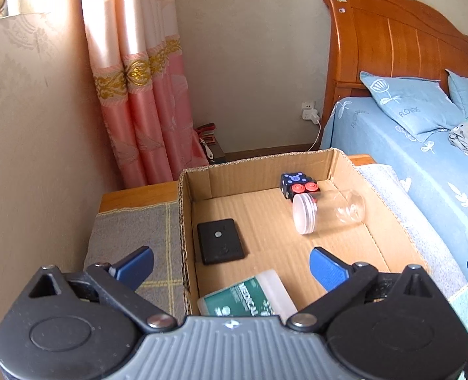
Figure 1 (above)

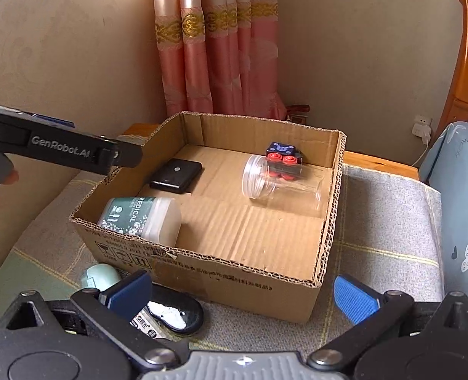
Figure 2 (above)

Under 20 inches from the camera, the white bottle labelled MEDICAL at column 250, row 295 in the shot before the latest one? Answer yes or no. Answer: yes
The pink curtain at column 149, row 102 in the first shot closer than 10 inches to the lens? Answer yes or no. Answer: no
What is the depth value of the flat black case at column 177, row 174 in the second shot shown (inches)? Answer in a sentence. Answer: The depth of the flat black case at column 177, row 174 in the second shot shown is 15.2 inches.
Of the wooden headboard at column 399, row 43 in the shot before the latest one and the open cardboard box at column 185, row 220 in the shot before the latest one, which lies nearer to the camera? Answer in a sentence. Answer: Comparing the wooden headboard at column 399, row 43 in the shot before the latest one with the open cardboard box at column 185, row 220 in the shot before the latest one, the nearer to the camera is the open cardboard box.
